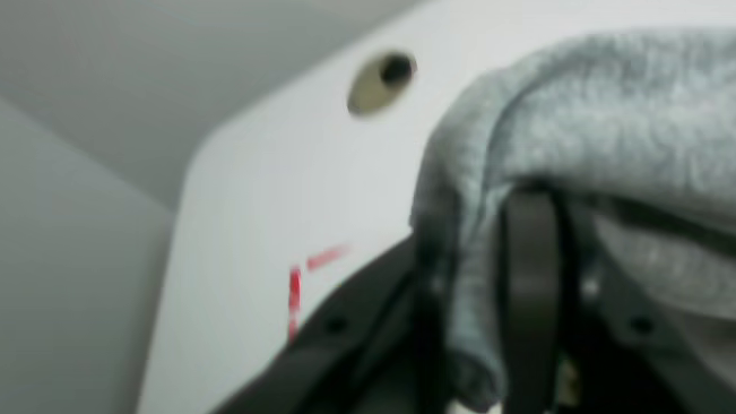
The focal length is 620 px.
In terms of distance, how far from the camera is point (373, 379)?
8.4 centimetres

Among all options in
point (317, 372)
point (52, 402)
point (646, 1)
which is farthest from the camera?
point (52, 402)

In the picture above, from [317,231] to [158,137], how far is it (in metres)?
0.319

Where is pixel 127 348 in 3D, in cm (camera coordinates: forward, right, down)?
(68.6, -24.1, 14.9)

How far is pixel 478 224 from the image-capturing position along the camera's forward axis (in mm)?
107

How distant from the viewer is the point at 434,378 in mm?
97

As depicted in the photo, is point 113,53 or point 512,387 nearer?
point 512,387

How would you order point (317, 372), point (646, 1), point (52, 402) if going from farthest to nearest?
point (52, 402) → point (646, 1) → point (317, 372)

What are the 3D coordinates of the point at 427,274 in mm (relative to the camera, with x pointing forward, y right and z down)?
(96, 10, 11)

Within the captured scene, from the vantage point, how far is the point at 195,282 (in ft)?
1.802

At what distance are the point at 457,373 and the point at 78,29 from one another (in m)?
0.627

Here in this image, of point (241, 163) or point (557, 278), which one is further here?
point (241, 163)

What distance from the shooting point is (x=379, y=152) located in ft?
1.563

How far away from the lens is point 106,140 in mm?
729

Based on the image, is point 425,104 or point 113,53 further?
point 113,53

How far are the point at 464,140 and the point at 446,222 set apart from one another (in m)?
0.018

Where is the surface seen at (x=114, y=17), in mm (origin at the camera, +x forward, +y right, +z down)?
(625, -218, -166)

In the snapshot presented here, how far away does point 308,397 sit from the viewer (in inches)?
2.92

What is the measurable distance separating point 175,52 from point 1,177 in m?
0.203

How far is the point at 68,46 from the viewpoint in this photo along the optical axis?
2.132ft

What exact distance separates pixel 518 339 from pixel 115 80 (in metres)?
0.651

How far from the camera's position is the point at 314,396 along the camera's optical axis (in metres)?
0.075

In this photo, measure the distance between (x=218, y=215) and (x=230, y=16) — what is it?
0.182 meters
